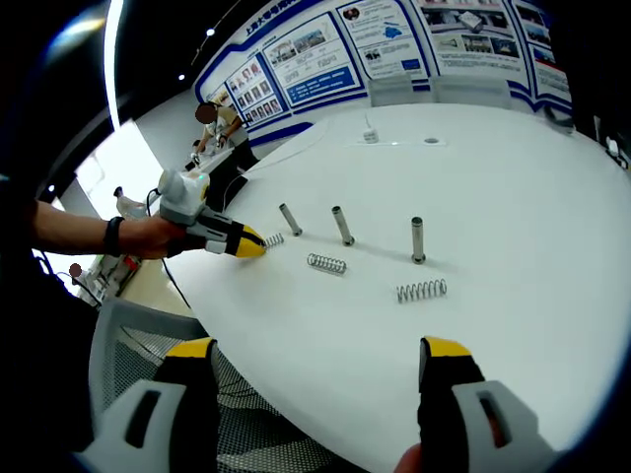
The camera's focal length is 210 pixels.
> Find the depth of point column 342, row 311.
0.213 m
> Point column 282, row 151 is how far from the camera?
0.808 m
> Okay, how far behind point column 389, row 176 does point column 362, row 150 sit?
0.140 m
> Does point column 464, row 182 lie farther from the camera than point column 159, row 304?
no
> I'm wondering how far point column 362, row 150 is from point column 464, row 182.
0.301 m
